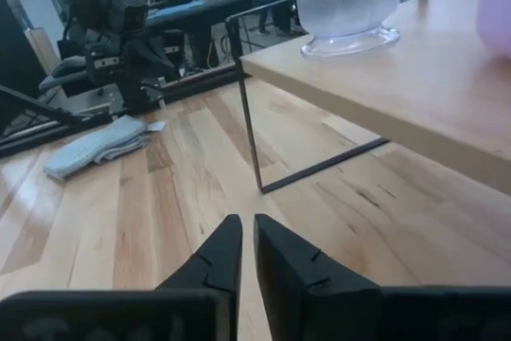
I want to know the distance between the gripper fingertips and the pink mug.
About 130mm from the pink mug.
